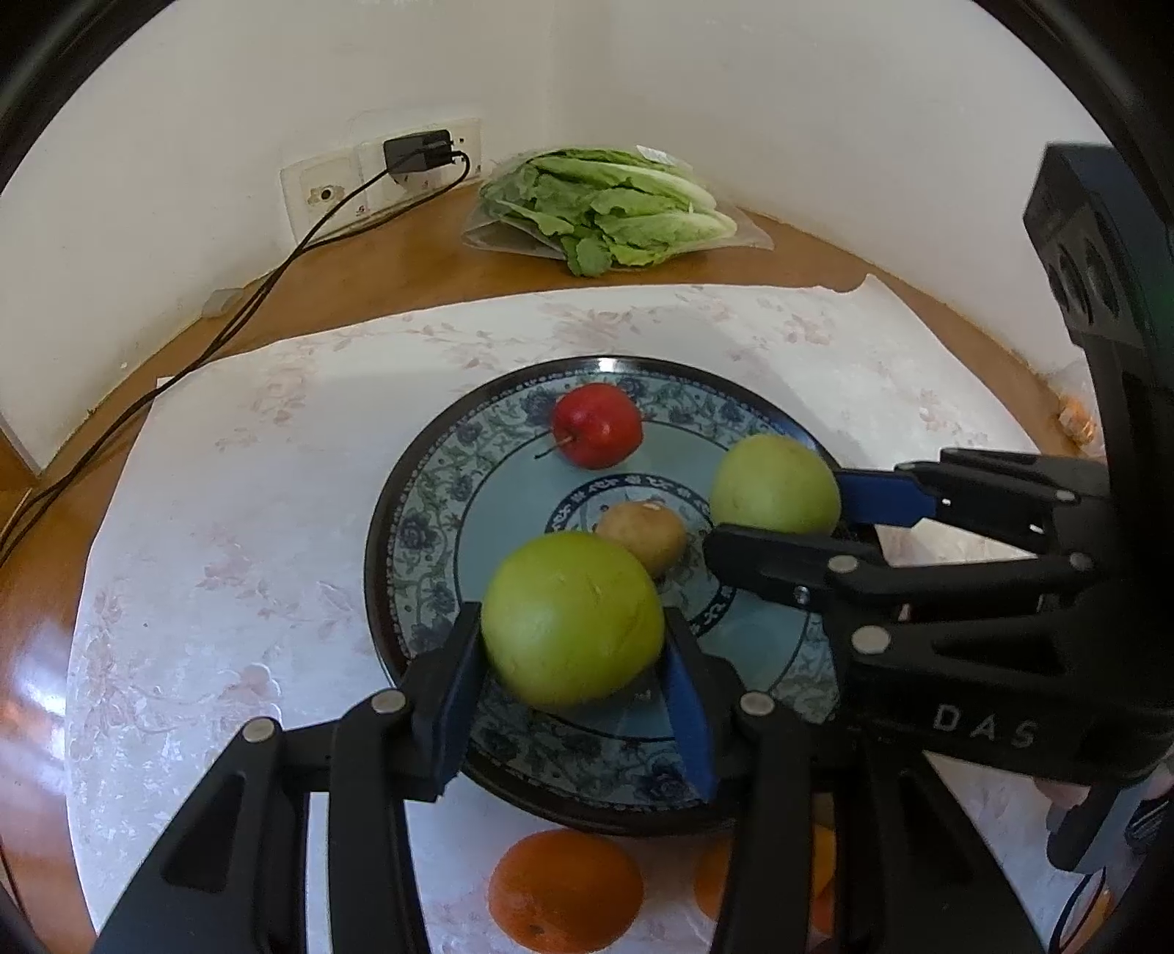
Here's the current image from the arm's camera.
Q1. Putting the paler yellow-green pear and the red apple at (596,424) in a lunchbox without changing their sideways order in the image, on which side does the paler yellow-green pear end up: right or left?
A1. right

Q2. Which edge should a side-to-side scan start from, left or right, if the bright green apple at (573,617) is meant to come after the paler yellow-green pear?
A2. right

